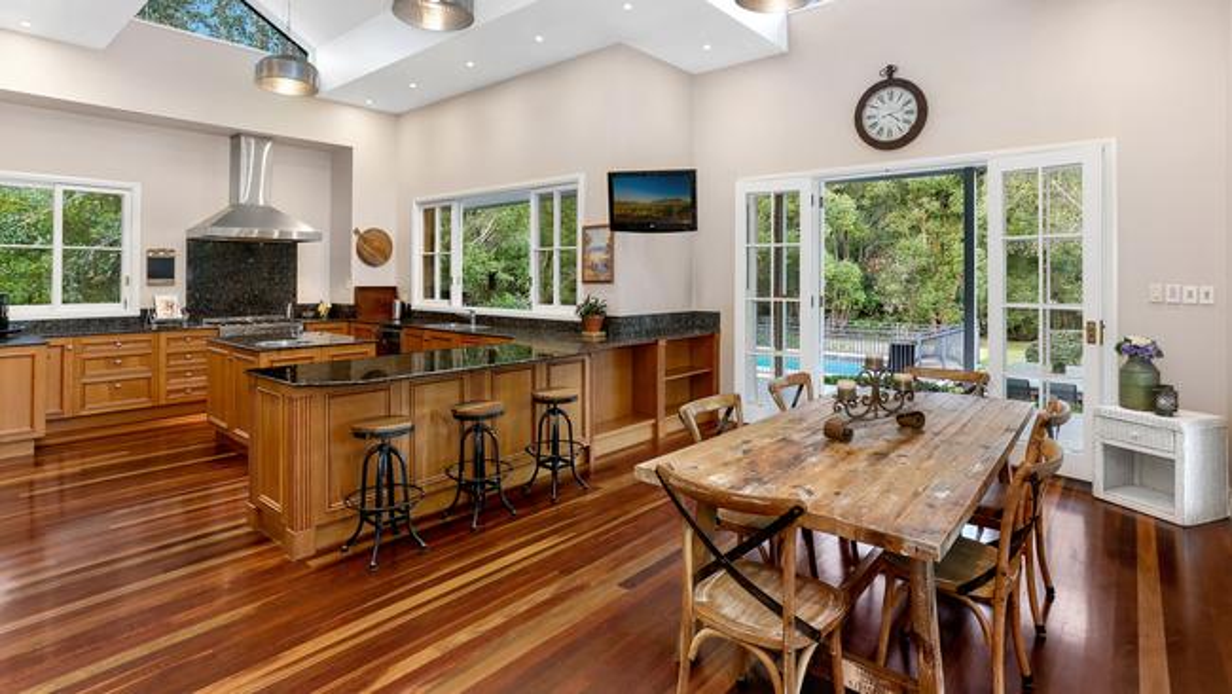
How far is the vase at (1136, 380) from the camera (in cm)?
390.0
